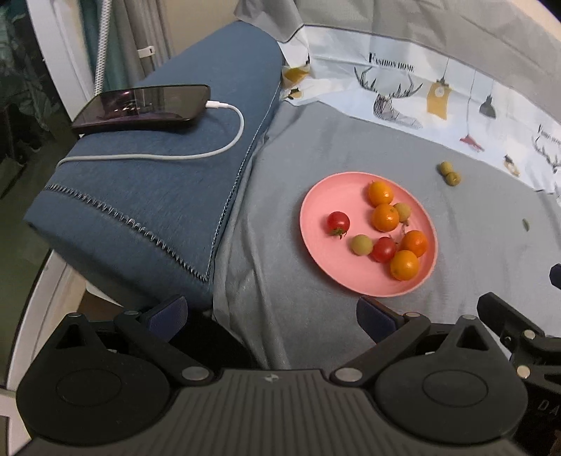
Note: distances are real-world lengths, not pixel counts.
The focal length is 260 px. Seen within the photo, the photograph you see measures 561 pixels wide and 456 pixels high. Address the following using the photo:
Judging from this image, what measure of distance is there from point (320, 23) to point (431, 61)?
0.947 feet

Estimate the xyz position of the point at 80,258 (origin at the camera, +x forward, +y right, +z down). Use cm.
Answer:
(17.5, -16.3, 2.0)

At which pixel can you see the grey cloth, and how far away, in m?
(298, 316), 0.281 m

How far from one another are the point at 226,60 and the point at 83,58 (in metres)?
0.700

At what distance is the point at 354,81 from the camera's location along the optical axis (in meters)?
0.561

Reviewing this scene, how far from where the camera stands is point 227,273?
11.44 inches

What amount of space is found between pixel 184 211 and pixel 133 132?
3.95 inches

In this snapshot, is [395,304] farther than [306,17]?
No

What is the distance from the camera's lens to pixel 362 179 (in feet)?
1.236

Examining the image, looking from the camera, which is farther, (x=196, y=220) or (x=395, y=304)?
(x=395, y=304)

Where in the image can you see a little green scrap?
[525,223]

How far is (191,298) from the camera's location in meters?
0.237

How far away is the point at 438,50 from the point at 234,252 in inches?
26.24

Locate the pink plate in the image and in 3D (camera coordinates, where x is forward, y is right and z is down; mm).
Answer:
[316,207], at (351, 57, -38)

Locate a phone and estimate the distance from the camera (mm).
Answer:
(140, 105), 227 mm

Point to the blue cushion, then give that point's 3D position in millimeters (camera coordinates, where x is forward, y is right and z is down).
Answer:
(147,196), at (197, -104, -32)

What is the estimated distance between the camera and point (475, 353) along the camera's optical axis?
2.19 inches

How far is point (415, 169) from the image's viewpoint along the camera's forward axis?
16.65 inches

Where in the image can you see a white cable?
(241, 127)

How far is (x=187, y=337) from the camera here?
0.248m

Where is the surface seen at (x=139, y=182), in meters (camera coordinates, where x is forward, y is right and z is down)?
(0.197, -0.114, -0.045)

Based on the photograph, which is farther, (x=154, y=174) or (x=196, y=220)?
(x=196, y=220)

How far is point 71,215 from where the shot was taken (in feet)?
0.539
